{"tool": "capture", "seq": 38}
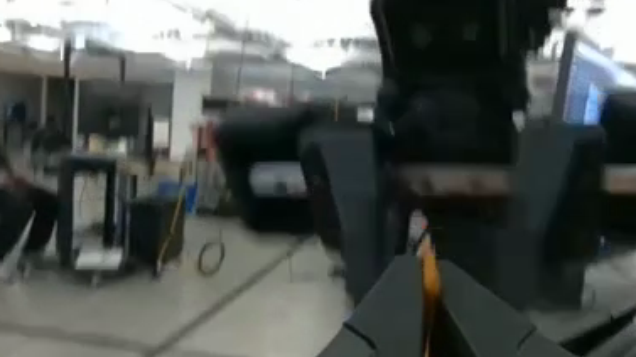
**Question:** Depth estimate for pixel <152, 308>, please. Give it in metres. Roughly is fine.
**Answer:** Approx. 4.1 m

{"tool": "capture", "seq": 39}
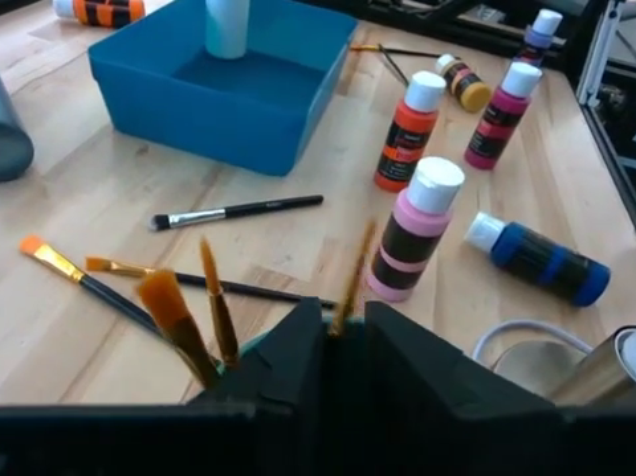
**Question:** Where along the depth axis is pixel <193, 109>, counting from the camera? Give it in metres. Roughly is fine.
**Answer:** Approx. 0.3 m

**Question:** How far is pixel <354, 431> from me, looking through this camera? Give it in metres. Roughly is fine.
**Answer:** Approx. 0.1 m

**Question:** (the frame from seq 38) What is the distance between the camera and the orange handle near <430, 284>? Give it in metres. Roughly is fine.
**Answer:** Approx. 0.1 m

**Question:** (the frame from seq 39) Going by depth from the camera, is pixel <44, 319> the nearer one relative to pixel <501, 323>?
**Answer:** Yes

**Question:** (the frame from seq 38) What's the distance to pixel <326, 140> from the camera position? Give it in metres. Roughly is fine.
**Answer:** Approx. 0.2 m

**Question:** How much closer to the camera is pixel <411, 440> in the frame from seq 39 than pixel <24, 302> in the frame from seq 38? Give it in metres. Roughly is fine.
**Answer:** 4.0 m

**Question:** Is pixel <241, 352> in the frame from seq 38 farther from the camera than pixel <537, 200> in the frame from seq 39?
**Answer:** Yes

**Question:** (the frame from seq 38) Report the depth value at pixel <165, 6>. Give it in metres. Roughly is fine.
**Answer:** Approx. 5.5 m

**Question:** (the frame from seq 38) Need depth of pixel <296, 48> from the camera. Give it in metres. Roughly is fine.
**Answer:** Approx. 5.4 m

